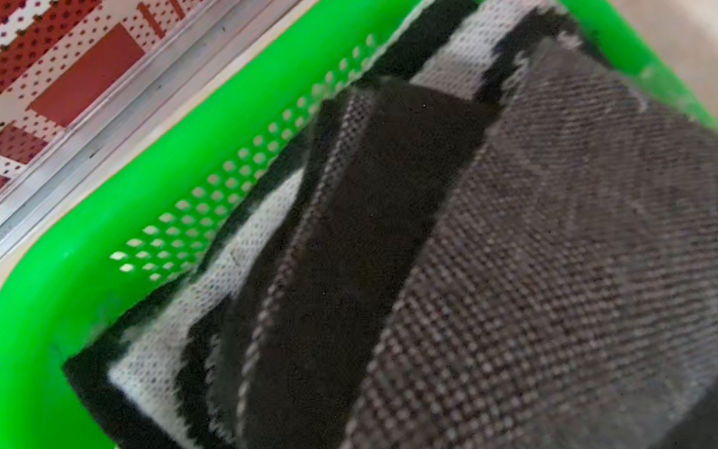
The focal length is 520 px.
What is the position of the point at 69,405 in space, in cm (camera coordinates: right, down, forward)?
(-11.2, 6.5, 19.8)

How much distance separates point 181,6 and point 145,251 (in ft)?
0.600

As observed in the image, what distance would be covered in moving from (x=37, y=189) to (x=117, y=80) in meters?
0.081

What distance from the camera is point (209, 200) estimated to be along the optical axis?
213 mm

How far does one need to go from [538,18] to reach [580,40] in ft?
0.054

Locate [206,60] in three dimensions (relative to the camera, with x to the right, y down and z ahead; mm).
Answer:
(-98, -99, 325)

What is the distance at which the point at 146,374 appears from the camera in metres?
0.184

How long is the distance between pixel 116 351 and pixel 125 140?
0.160 metres

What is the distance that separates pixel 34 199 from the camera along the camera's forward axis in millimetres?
306

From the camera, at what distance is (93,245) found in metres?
0.192

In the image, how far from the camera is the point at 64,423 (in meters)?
0.195

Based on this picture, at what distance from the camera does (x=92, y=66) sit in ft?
0.970

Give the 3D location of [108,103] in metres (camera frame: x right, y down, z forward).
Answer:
(-0.162, -0.073, 0.323)

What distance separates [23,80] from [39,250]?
0.124 metres

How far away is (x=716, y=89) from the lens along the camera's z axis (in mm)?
300

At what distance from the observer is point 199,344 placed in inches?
7.39

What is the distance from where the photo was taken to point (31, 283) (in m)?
0.186
